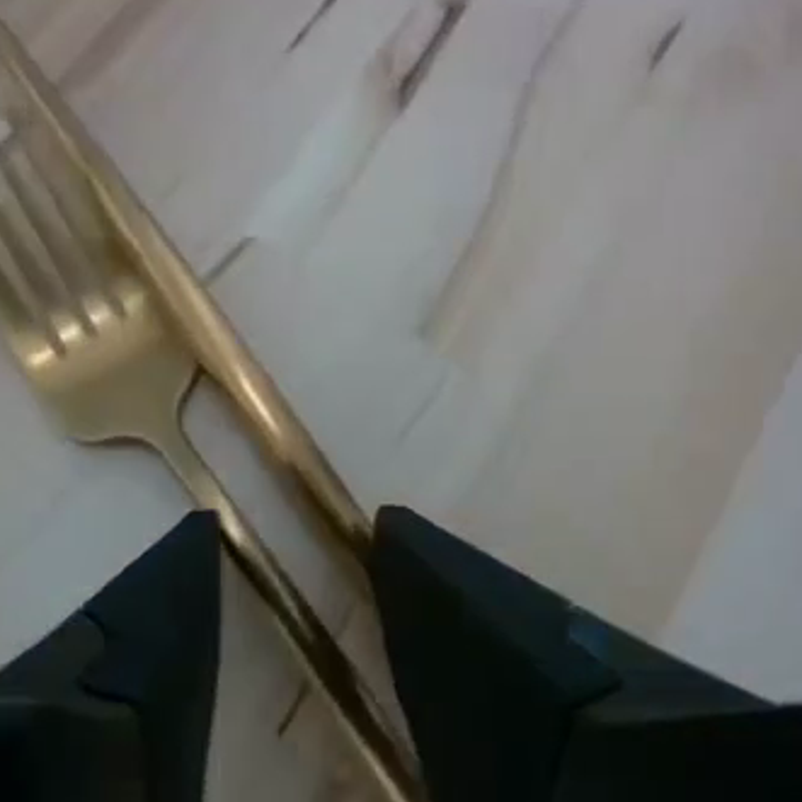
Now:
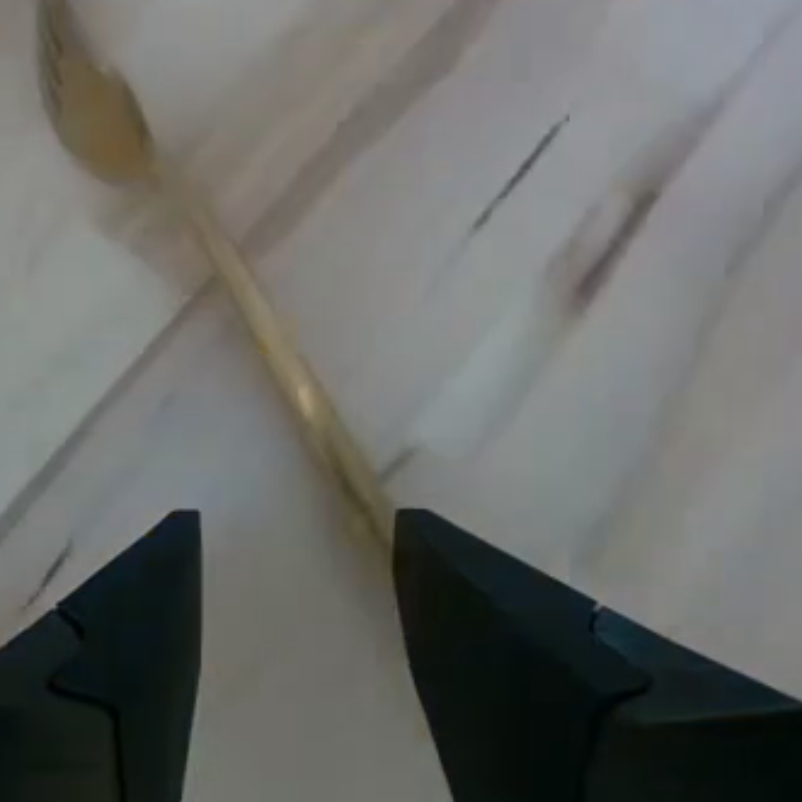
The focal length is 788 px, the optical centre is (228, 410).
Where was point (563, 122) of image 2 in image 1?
out of view
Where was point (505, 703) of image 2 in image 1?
on the gripper
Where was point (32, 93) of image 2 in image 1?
out of view
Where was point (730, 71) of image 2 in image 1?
out of view
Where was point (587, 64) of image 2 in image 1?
out of view
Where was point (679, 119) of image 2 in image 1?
out of view
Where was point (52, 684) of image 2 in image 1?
on the gripper
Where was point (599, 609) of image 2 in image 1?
on the gripper
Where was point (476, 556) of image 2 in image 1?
on the gripper
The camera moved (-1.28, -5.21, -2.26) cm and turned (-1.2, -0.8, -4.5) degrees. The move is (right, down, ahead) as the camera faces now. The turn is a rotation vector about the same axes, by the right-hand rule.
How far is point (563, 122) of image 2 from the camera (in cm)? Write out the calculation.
In image 1: out of view, so can't triangulate
Depth by eye ≈ 13.7 cm
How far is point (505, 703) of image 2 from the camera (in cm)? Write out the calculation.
In image 1: it moves with the camera, so can't triangulate
Depth by eye ≈ 7.4 cm
